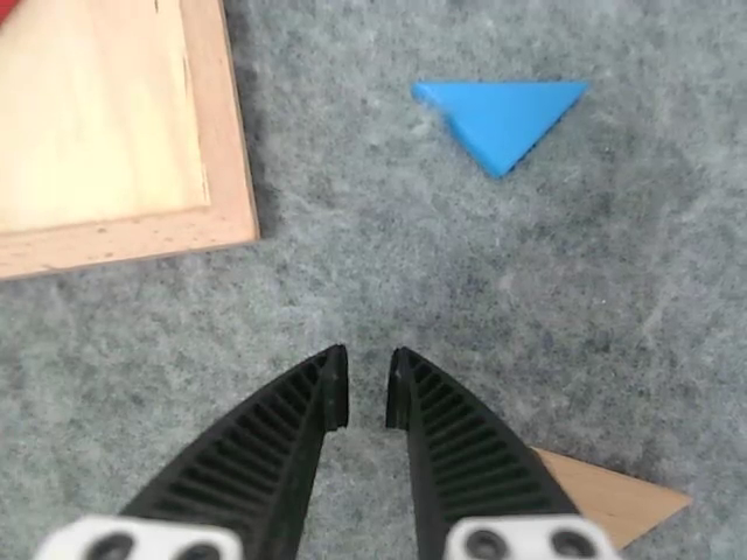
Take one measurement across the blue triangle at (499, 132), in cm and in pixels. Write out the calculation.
True size: about 2.5 cm
Edges: (499, 83), (499, 175)
Size in the image = 175 - 83 = 92 px
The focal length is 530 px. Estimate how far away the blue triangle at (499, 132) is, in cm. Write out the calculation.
Distance from the camera = focal length * true size / size in the image = 530 * 2.5 / 92 = 14.4 cm
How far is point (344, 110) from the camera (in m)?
0.15
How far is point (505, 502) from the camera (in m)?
0.08
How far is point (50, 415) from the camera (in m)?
0.14
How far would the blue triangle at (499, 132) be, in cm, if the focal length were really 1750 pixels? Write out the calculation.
Distance from the camera = focal length * true size / size in the image = 1750 * 2.5 / 92 = 47.6 cm
